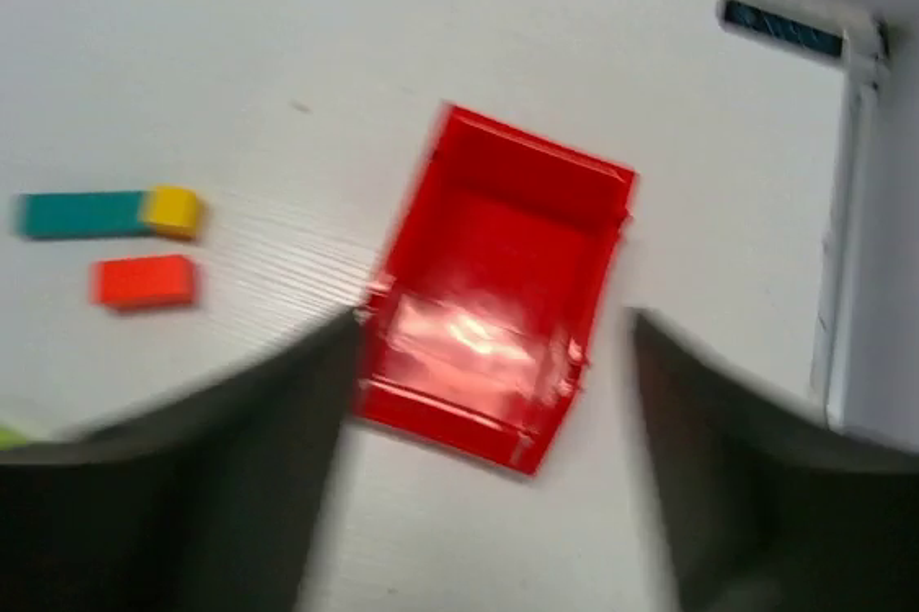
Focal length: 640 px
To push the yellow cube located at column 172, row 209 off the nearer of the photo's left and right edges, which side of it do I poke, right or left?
right
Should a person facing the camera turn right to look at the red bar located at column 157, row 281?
yes
